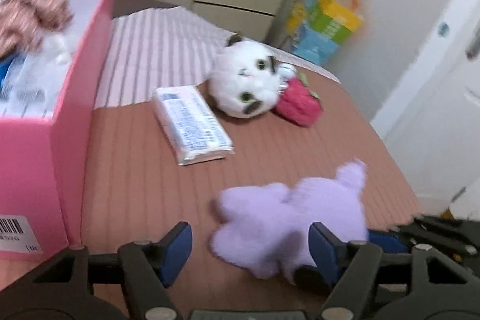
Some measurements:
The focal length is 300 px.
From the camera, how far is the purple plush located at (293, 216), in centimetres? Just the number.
17.5

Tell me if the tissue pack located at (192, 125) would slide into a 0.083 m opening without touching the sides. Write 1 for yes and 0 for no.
1

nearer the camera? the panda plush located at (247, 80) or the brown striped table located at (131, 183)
brown striped table

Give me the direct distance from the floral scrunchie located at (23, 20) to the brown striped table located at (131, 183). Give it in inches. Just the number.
6.1

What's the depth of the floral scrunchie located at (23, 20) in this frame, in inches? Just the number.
6.4

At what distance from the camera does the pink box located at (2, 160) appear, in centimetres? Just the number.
7.4

